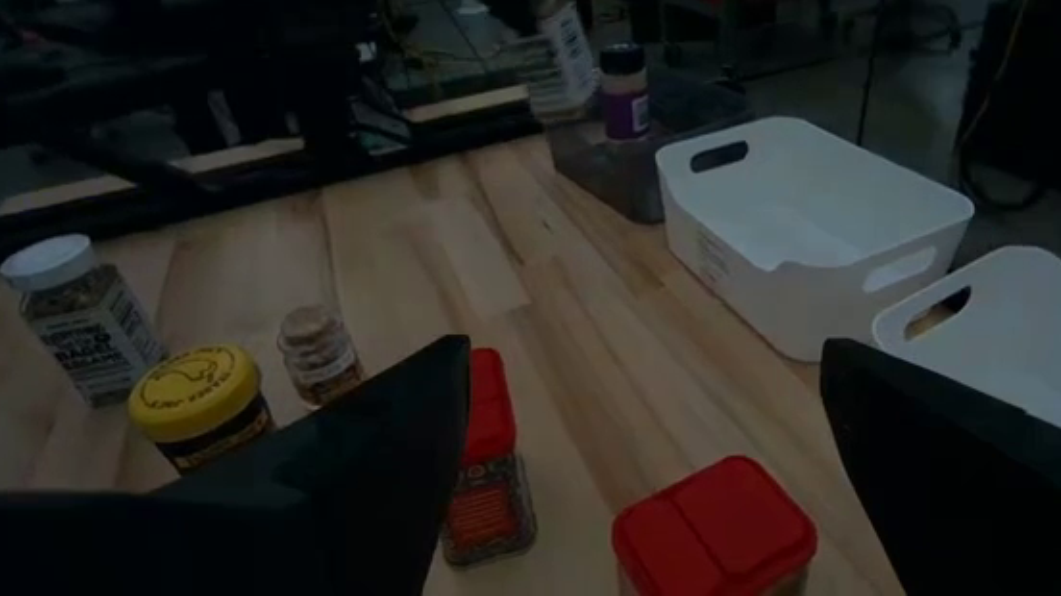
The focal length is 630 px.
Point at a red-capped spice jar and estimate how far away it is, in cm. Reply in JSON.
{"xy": [491, 520], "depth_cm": 28.5}
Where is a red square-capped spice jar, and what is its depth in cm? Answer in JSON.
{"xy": [717, 539], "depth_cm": 21.6}
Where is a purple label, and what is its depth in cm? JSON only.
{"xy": [623, 106], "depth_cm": 63.5}
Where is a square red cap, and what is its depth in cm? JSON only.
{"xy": [491, 416], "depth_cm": 27.2}
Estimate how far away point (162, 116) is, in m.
0.962
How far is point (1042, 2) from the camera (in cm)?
202.3
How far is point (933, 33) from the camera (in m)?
3.411
